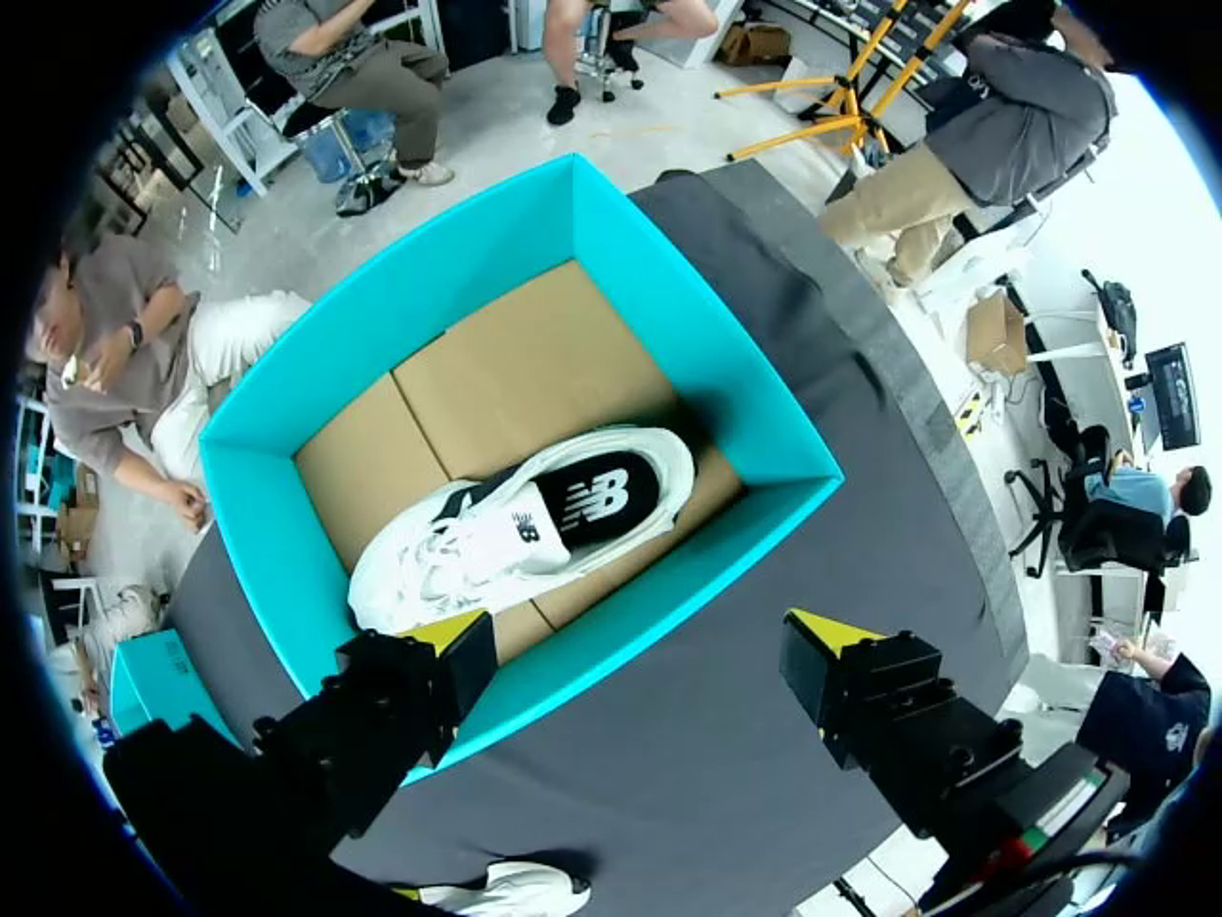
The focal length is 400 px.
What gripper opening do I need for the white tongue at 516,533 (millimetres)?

43 millimetres

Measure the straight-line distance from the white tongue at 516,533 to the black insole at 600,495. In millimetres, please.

78 millimetres

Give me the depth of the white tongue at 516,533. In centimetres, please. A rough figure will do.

23 centimetres

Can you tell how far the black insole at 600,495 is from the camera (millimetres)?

291 millimetres

